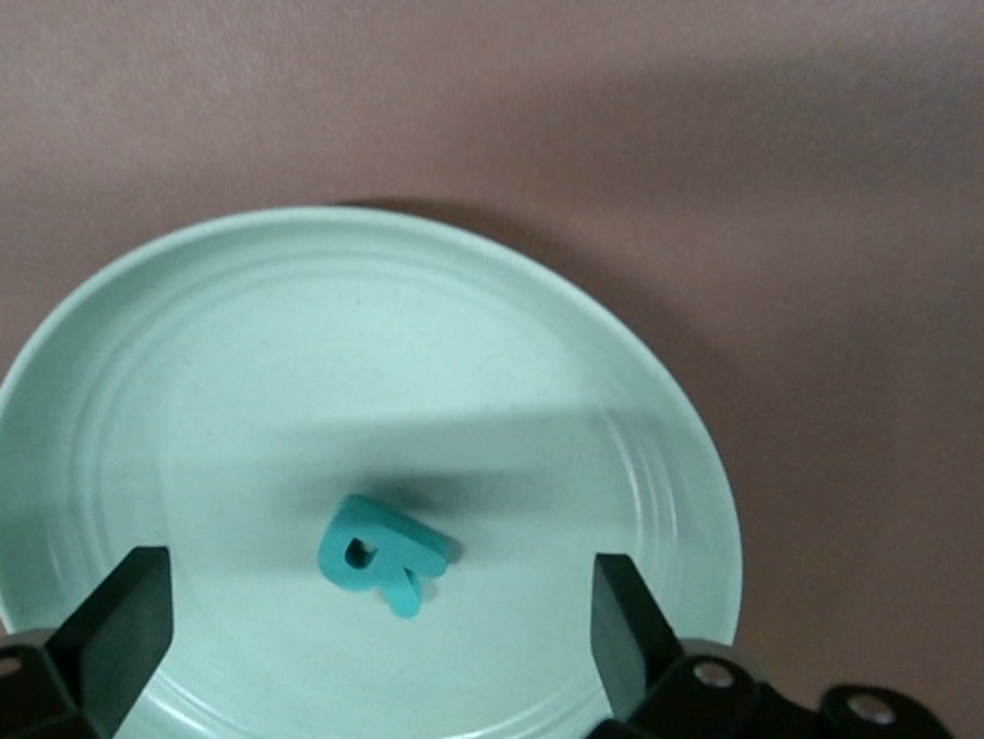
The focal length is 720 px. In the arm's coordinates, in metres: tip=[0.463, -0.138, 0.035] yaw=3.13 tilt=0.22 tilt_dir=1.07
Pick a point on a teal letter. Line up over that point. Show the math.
Teal letter: at (381, 553)
Going straight down, the gripper lands at: (404, 503)
Error right in the picture ~ -0.006 m
Error up in the picture ~ -0.011 m
Picture right, in the arm's axes = (cos(yaw), sin(yaw)) = (cos(3.13), sin(3.13)) = (-1.000, 0.012)
Picture up, in the arm's axes = (-sin(yaw), cos(yaw)) = (-0.012, -1.000)
Move = error right * picture right + error up * picture up = -0.006 * (-1.000, 0.012) + (-0.011) * (-0.012, -1.000) = (0.006, 0.011) m
Target = tip + move = (0.463, -0.138) + (0.006, 0.011) = (0.469, -0.127) m
Distance to move = sqrt(0.006**2 + 0.011**2) = 0.013 m
Already lined up (within 0.02 m)? 0.013 < 0.02, so yes
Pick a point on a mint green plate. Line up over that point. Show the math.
Mint green plate: at (111, 405)
Going straight down, the gripper lands at: (404, 503)
Error right in the picture ~ -0.081 m
Error up in the picture ~ 0.028 m
Picture right, in the arm's axes = (cos(yaw), sin(yaw)) = (cos(3.13), sin(3.13)) = (-1.000, 0.012)
Picture up, in the arm's axes = (-sin(yaw), cos(yaw)) = (-0.012, -1.000)
Move = error right * picture right + error up * picture up = -0.081 * (-1.000, 0.012) + 0.028 * (-0.012, -1.000) = (0.081, -0.029) m
Target = tip + move = (0.463, -0.138) + (0.081, -0.029) = (0.544, -0.167) m
Distance to move = sqrt(0.081**2 + (-0.029)**2) = 0.086 m
Already lined up (within 0.02 m)? 0.086 >= 0.02, so no
